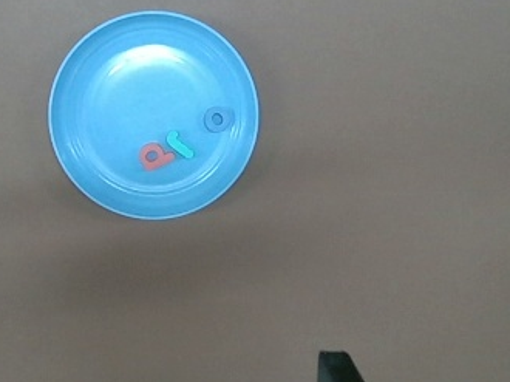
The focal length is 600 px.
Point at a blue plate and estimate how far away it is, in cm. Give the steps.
Pixel: (153, 99)
Endpoints: (80, 41), (226, 188)
Size in the image = √((226 - 80)² + (188 - 41)²) = 207 px
Physical size ≈ 19.7 cm
Depth = focal length · physical size / size in the image = 600 · 19.7 / 207 = 57.1 cm
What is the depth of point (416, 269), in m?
0.631
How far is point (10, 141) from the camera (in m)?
0.587
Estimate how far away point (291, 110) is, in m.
0.600
